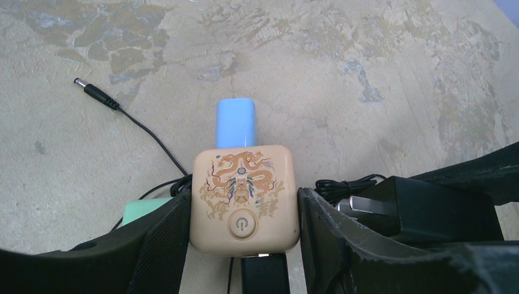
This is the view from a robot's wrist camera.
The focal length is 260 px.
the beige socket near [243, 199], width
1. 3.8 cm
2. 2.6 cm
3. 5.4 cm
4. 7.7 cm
3. 5.4 cm
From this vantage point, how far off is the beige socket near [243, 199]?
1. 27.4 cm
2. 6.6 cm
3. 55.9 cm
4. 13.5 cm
4. 13.5 cm
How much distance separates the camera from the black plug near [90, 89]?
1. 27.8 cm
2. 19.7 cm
2. 19.7 cm
